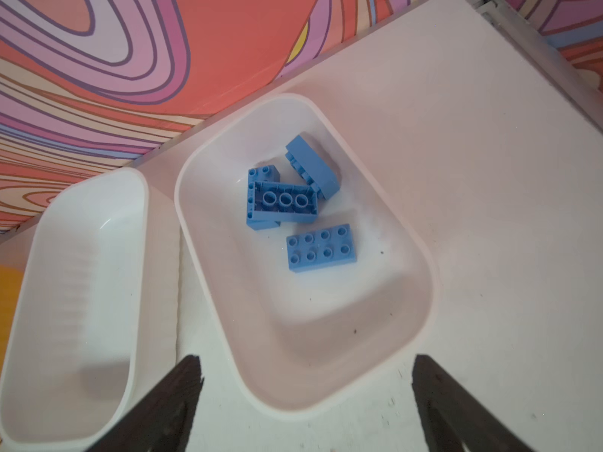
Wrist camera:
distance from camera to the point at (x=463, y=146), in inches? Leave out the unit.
9.8

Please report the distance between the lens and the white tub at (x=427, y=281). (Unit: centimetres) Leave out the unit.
17.3

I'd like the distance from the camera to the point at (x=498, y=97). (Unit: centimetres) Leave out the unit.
25.4

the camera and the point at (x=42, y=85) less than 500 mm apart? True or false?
true

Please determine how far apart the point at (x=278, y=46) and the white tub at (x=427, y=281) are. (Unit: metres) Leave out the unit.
0.333

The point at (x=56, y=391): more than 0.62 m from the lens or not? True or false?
false

